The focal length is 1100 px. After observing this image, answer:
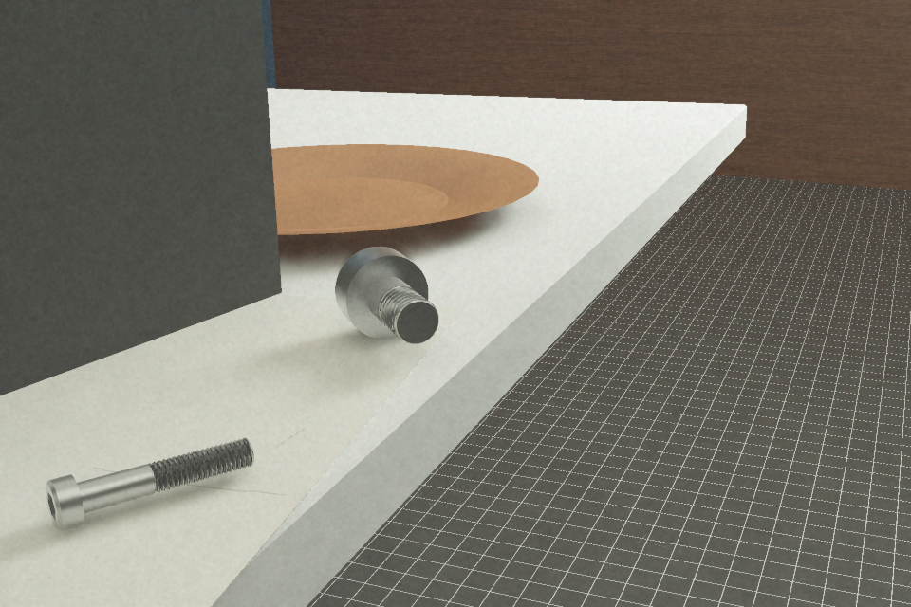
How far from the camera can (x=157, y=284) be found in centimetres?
39.1

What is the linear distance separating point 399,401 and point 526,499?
1.255 meters

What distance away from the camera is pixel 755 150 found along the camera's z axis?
359.0cm

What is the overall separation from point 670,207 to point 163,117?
1.201ft

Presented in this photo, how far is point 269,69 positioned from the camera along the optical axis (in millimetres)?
4388

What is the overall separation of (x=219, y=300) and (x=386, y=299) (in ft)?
0.273

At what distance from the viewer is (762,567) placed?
1.381m

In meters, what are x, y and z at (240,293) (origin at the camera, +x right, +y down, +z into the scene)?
(-0.083, -0.004, 0.426)

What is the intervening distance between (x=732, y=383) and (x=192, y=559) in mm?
1789

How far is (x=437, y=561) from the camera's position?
140.9cm

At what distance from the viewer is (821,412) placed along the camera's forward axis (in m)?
1.828

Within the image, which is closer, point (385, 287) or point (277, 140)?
point (385, 287)

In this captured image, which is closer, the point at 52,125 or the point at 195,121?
the point at 52,125

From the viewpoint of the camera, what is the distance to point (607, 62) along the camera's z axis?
374.5 centimetres

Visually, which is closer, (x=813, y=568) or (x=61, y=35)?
(x=61, y=35)

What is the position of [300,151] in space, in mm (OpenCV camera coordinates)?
(-95, -93, 674)

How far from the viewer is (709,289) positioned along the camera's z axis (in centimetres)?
247.6

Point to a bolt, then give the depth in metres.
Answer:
[140, 481], 0.272 metres
